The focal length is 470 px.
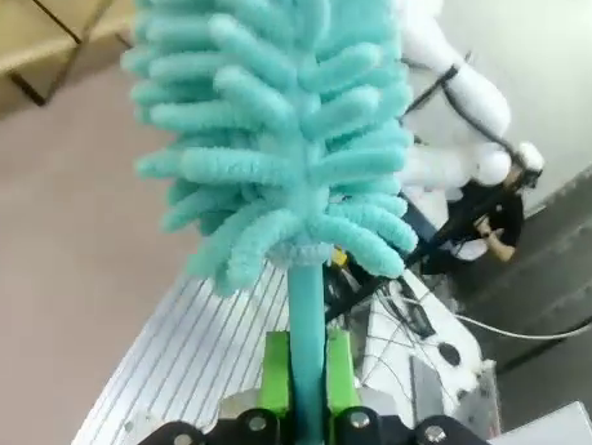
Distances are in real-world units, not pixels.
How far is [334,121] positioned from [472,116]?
1.027m

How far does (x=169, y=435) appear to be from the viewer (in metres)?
0.094

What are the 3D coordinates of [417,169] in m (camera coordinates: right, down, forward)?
(0.304, -0.134, 1.146)

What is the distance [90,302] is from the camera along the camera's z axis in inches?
25.15

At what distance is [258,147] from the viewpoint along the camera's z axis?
0.354 feet

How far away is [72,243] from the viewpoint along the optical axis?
2.208 ft

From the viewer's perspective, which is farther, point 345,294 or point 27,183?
point 345,294

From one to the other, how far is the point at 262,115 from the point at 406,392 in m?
1.183

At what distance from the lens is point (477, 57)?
11.611 feet

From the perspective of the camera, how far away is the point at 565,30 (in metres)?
3.211

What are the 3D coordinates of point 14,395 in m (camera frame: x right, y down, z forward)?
(-0.347, 0.209, 0.475)

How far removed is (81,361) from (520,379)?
3.027 metres

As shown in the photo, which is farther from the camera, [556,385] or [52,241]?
[556,385]

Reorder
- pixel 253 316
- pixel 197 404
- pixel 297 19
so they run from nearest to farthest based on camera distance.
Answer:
1. pixel 297 19
2. pixel 197 404
3. pixel 253 316

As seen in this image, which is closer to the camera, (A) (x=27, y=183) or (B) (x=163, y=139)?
(A) (x=27, y=183)

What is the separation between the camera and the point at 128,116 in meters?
0.949

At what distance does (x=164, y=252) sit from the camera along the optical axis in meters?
0.807

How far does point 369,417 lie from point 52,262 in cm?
64.9

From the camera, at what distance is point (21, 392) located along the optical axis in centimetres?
48.4

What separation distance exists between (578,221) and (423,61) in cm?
333.1

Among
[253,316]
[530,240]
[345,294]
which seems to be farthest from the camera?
[530,240]

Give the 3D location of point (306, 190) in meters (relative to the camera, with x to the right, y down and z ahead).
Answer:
(0.002, -0.008, 0.110)

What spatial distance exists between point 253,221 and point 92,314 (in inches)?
24.02
